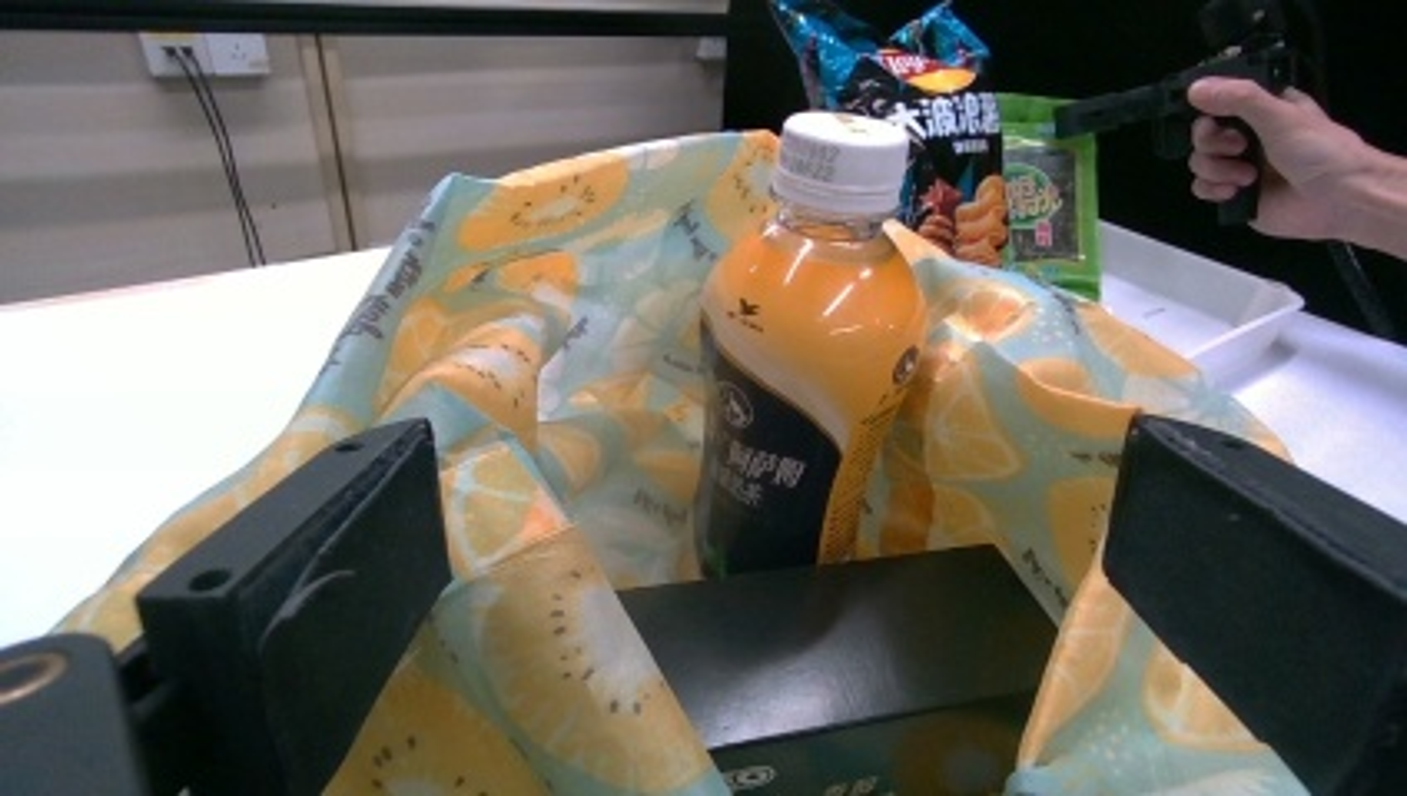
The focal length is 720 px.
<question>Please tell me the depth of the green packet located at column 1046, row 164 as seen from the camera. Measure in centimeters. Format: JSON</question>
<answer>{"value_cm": 53.1}</answer>
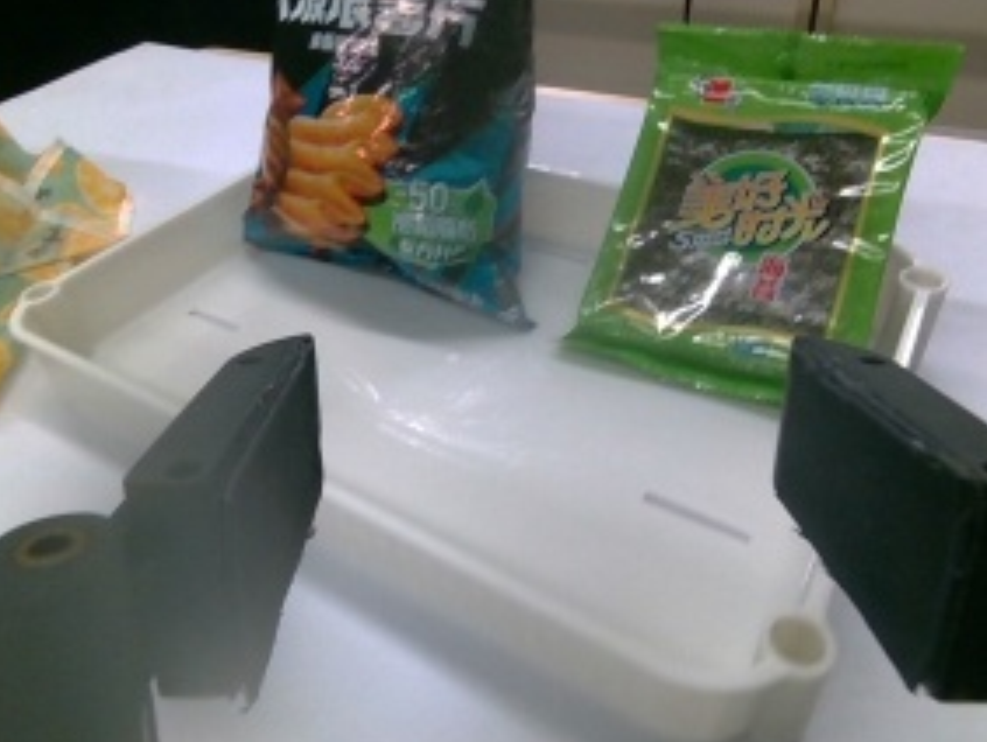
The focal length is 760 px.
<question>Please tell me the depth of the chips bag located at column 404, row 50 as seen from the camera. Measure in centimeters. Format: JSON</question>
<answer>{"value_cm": 29.0}</answer>
